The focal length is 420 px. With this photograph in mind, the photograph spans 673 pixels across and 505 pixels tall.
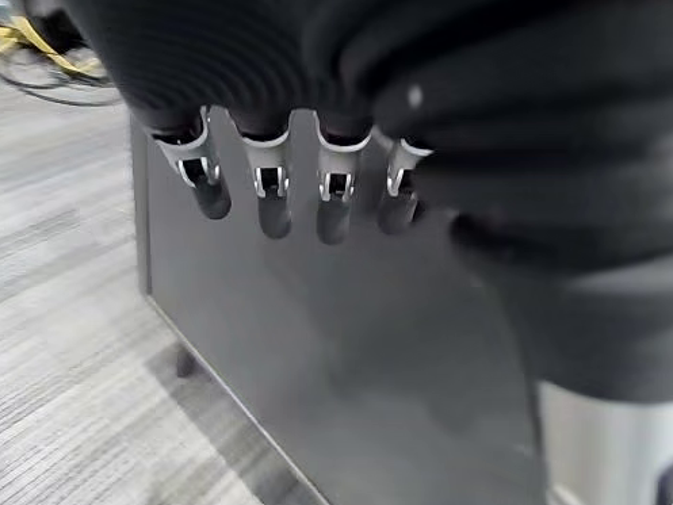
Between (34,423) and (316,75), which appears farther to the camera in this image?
(34,423)

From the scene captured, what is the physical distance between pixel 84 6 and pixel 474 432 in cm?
25.0

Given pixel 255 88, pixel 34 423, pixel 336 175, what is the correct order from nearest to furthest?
pixel 255 88 < pixel 336 175 < pixel 34 423

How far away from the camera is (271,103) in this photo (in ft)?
0.285

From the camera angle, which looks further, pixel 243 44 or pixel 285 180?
pixel 285 180

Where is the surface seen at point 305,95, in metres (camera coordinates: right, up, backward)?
(-0.006, 0.030, -0.085)

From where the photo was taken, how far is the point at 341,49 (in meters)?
0.066

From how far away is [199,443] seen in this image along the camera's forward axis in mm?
585

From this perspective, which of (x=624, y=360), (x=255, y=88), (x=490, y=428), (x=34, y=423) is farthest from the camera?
(x=34, y=423)

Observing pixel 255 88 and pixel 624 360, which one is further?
pixel 255 88

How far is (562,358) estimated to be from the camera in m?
0.062

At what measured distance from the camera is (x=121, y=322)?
651mm

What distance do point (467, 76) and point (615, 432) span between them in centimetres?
5.5

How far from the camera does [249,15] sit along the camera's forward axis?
0.223 feet

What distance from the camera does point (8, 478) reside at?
483 millimetres

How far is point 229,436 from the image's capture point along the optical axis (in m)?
0.604

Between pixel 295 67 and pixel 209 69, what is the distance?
0.016 meters

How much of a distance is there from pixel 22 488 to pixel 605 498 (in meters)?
0.654

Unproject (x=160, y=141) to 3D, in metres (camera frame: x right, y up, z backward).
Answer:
(-0.053, 0.033, -0.127)

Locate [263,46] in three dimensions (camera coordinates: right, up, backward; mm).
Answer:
(-12, 34, -73)

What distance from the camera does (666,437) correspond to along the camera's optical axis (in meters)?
0.060

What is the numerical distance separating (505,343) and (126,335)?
24.00 inches

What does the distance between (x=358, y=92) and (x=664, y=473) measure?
77 mm
